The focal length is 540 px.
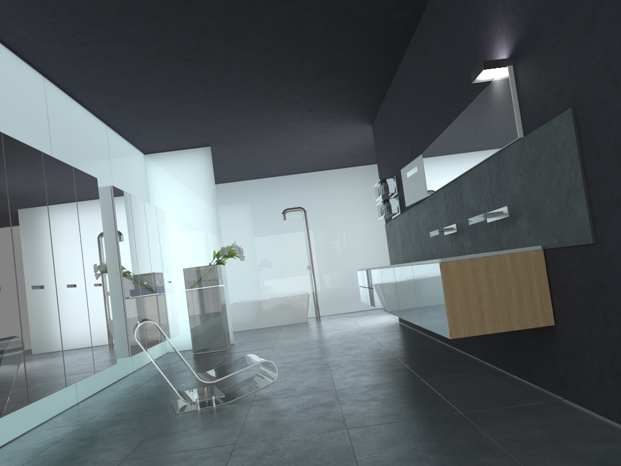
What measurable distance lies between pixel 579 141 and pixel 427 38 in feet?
10.7

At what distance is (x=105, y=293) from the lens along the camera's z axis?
623 centimetres

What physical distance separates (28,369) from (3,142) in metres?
1.85

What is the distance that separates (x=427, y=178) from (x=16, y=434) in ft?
16.5

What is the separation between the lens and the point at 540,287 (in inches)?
147

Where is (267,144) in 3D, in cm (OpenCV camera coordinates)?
(-87, -200, 1074)

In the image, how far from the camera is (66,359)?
502 centimetres

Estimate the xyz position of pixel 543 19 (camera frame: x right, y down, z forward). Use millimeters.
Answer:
(1454, -1410, 3361)

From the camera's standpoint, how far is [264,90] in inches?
302

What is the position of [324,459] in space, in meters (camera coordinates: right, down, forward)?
(0.08, 1.27, 3.17)

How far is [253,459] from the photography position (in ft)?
11.0

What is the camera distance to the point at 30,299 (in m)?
4.51

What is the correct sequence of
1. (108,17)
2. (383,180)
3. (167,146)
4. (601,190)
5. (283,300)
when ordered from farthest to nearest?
(283,300) > (167,146) > (383,180) > (108,17) > (601,190)

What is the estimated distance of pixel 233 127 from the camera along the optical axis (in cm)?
929

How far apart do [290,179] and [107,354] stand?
8768 millimetres

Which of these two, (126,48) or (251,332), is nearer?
(126,48)

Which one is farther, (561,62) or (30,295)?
(30,295)

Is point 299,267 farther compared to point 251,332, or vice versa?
point 299,267

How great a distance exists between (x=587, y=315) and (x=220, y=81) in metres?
5.46

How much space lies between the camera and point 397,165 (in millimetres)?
8403

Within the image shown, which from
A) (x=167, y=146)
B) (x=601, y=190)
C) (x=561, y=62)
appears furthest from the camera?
(x=167, y=146)

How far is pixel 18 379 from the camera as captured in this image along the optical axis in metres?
4.17

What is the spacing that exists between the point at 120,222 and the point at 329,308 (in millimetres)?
7708
